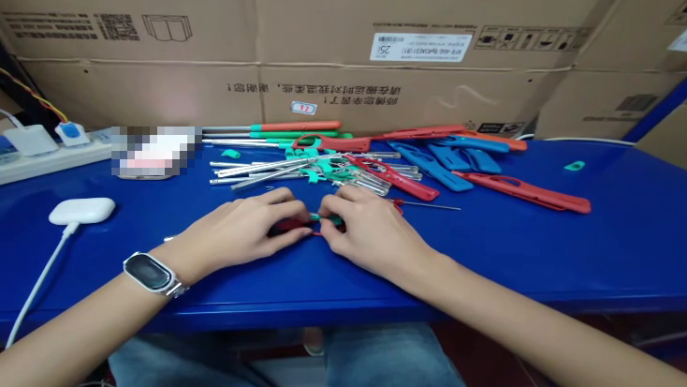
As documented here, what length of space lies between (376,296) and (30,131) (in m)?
0.518

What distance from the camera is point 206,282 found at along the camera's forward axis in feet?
0.960

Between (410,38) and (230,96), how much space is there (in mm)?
300

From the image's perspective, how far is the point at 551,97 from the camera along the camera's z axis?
1.862 feet

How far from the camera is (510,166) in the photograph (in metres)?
0.545

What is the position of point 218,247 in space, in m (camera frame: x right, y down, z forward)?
(-0.110, 0.062, 0.256)

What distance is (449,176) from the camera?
0.464m

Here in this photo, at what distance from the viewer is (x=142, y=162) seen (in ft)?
1.351

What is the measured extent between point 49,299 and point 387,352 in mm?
368

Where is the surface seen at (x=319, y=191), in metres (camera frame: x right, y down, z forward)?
(-0.036, -0.005, 0.423)

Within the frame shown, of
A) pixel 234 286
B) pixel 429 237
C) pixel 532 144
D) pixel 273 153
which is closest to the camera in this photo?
pixel 234 286

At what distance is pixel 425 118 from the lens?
0.557 metres

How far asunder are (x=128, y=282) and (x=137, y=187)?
8.89 inches

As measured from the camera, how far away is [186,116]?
49.0cm

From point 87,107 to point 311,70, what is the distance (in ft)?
1.292

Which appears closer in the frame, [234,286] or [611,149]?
[234,286]

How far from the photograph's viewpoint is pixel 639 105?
2.025 feet

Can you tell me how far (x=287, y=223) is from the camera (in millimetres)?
349

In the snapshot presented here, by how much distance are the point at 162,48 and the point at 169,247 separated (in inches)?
14.84

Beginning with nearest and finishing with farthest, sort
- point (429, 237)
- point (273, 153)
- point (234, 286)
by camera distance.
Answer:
point (234, 286)
point (429, 237)
point (273, 153)

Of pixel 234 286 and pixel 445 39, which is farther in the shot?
pixel 445 39

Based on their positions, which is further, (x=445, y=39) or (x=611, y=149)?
(x=611, y=149)

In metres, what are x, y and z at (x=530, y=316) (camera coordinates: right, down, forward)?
(0.135, 0.119, 0.252)
